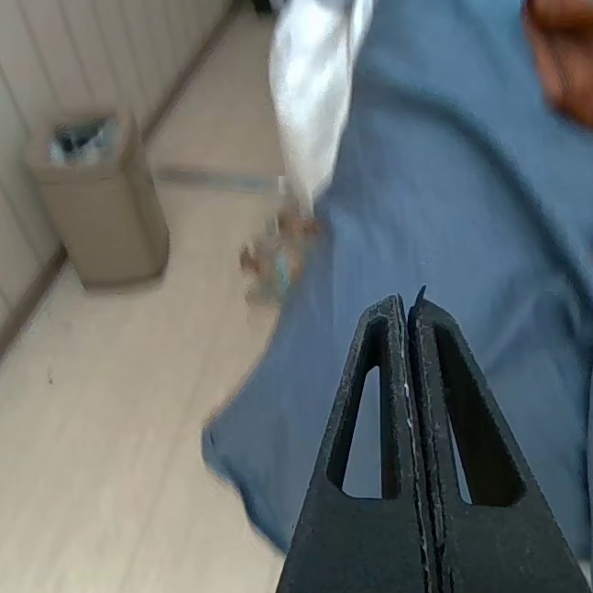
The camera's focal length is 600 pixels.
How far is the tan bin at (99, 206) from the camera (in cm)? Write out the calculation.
Physical span ≈ 31.0 cm
Endpoints: (72, 115), (123, 283)
Span in the image = √((123 − 72)² + (283 − 115)²) = 176 px
Distance from the camera = focal length × physical span ÷ span in the image = 600 × 31.0 ÷ 176 = 105.7 cm
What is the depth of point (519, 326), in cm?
33.6
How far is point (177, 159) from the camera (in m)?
1.452
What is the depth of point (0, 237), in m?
1.034
